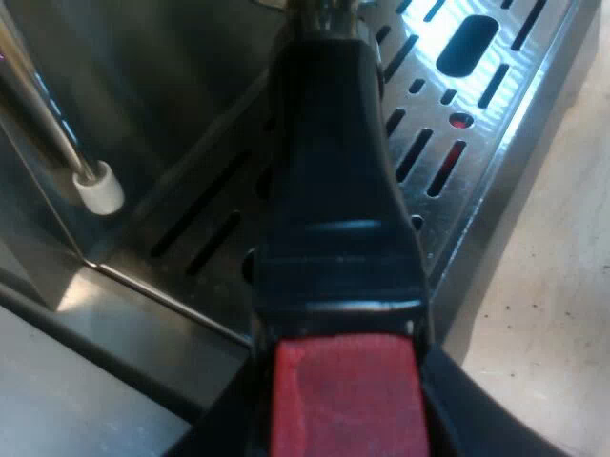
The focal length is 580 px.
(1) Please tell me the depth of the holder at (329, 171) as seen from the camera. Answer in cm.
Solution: 10.4 cm
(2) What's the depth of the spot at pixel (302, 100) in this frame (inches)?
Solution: 4.6 in
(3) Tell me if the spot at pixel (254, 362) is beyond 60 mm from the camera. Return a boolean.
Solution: True
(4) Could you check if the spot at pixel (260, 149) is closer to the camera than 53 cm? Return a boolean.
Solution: True
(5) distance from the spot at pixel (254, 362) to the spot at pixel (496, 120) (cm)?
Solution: 20.3 cm
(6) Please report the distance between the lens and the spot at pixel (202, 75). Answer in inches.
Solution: 9.2 in
